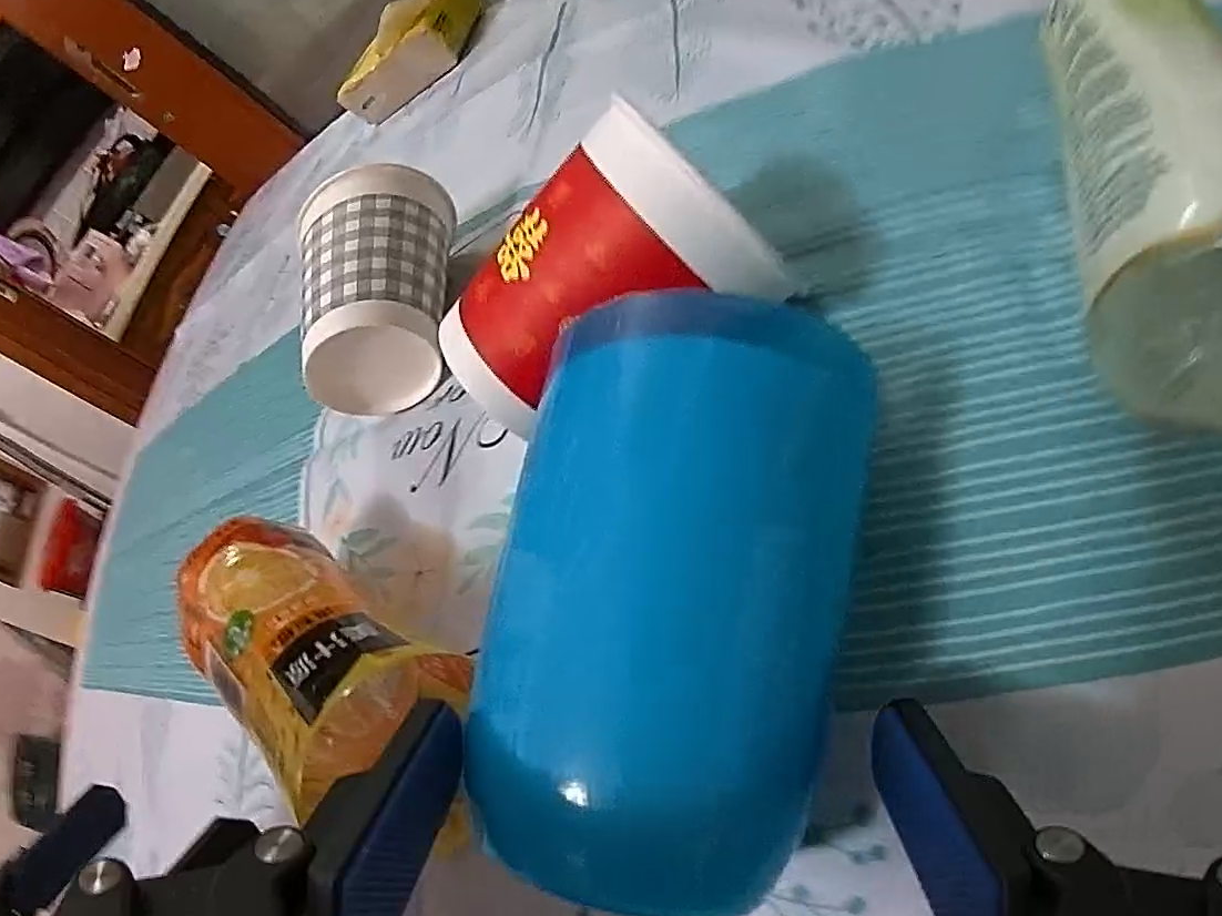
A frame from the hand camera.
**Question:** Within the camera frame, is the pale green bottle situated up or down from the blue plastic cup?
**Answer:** up

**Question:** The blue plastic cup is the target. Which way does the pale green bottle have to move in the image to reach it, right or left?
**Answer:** left

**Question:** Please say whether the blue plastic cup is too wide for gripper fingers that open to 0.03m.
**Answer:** yes

